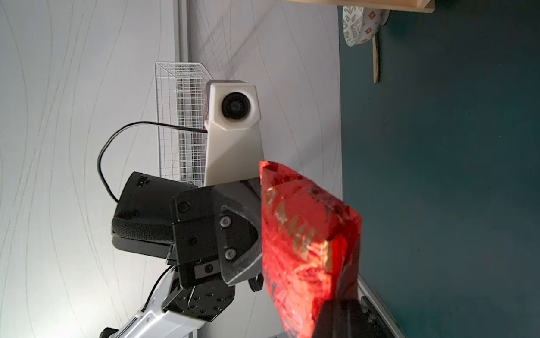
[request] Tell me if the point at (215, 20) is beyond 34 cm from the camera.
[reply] yep
